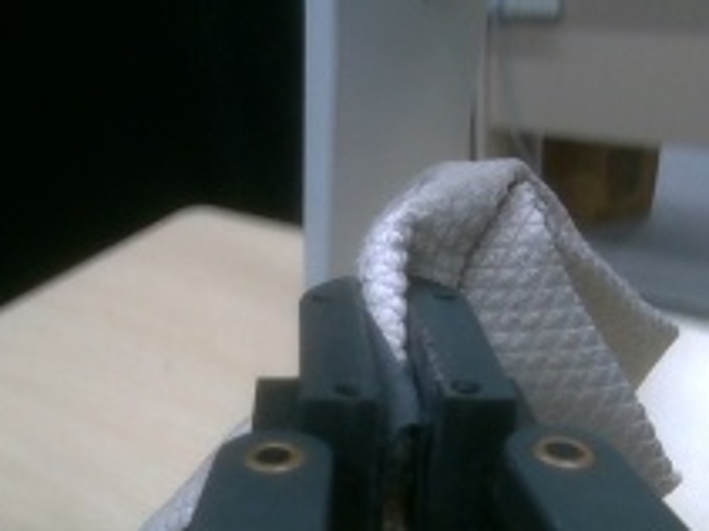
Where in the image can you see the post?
(381, 72)

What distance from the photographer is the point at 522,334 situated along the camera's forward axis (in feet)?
0.32

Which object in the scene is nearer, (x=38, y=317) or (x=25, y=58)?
(x=38, y=317)

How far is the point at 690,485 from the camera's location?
0.37m

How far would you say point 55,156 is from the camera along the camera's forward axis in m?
0.92

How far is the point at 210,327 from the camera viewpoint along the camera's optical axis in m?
0.54

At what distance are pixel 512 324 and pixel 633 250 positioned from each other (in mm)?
1895

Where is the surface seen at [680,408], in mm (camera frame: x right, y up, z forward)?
(183, -81, 420)

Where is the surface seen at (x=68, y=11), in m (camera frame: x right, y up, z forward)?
(-0.353, 0.313, 0.891)

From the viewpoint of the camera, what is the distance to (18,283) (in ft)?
2.97

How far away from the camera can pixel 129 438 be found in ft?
1.42

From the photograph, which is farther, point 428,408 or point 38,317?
point 38,317

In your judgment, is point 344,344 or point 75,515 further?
point 75,515

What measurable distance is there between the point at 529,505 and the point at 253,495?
0.077 feet

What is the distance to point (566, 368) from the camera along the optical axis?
0.10m

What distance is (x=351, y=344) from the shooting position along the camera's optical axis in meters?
0.08

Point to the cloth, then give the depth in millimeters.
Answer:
[542, 290], 96 millimeters

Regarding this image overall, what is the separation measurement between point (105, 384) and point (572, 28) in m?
1.37

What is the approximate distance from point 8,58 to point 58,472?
606 mm
